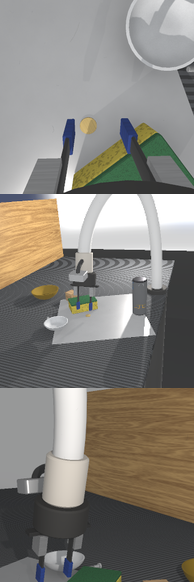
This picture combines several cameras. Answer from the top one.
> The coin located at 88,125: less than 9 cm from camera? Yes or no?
No.
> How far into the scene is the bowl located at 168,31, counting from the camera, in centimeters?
About 15.7 cm.
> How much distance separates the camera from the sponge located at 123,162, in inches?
About 5.1 in.
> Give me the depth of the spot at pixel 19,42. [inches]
About 6.0 in.
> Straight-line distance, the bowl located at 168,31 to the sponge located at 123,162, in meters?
About 0.141 m.
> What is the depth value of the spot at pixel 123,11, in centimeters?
About 15.5 cm.
